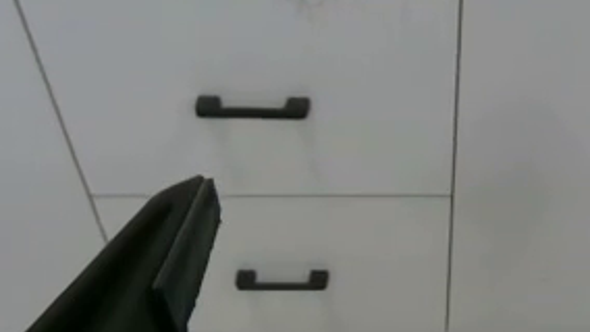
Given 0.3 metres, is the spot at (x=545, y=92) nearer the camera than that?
no
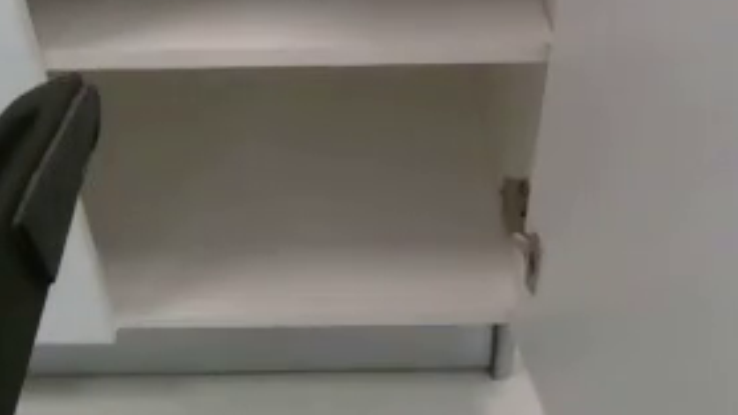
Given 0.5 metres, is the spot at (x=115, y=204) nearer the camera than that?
no
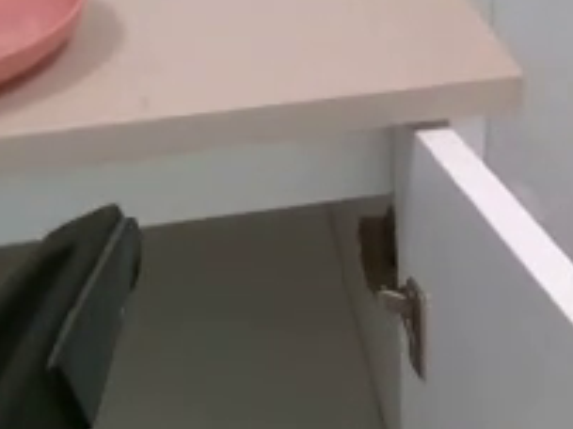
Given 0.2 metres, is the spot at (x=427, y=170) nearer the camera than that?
no
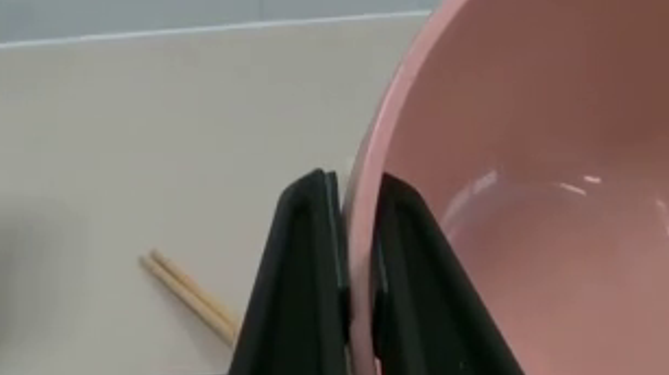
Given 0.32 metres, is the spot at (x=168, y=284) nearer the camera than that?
no
